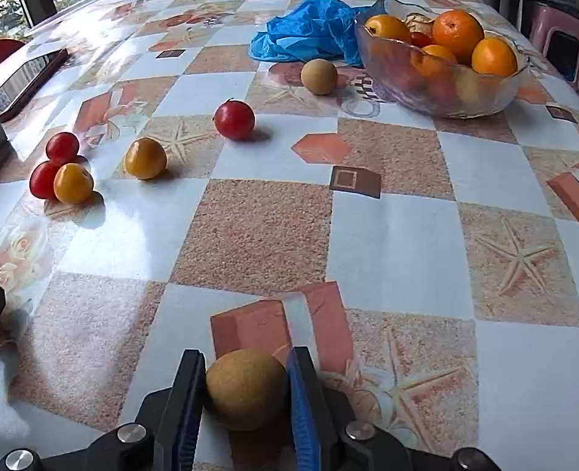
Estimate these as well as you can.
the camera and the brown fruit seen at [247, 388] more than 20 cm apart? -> no
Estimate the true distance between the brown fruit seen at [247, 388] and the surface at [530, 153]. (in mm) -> It's about 226 mm.
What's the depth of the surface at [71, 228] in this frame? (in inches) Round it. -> I'd estimate 7 in.
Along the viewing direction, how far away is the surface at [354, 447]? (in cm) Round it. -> Somewhere near 7 cm.
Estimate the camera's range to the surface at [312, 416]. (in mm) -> I'd estimate 81 mm.
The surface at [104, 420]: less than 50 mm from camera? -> no
